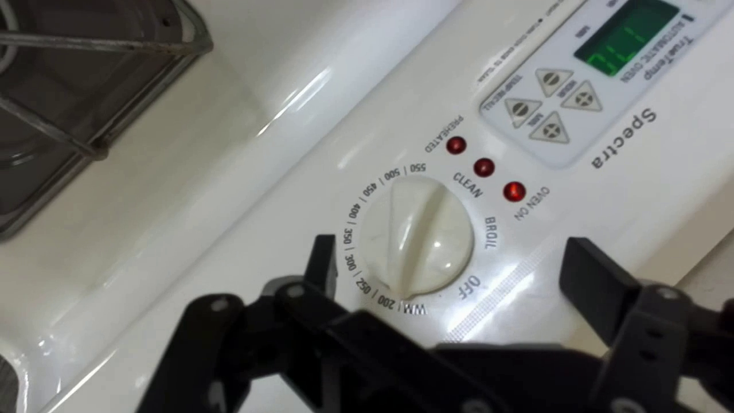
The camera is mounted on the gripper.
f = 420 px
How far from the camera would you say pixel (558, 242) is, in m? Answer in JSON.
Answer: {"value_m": 0.176}
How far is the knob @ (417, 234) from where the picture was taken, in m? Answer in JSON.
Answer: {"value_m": 0.182}
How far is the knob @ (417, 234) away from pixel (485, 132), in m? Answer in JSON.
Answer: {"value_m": 0.062}
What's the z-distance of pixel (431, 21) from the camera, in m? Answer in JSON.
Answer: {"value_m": 0.338}
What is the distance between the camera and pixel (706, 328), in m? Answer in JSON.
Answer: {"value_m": 0.110}
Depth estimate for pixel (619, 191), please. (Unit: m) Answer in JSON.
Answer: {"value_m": 0.175}
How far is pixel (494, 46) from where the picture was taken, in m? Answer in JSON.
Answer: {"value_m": 0.215}
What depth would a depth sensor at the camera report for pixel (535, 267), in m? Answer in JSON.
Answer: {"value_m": 0.175}
